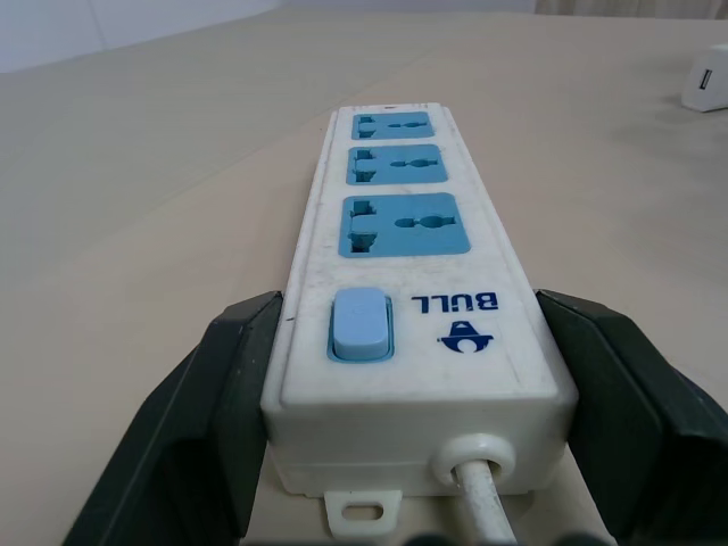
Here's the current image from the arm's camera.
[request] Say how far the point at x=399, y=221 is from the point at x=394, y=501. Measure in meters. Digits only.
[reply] 0.072
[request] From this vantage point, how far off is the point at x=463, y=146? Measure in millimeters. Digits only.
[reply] 171
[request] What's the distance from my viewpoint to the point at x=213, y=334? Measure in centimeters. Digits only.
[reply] 7.7
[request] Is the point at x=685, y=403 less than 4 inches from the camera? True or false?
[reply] true
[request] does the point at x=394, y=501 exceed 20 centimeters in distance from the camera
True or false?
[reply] false
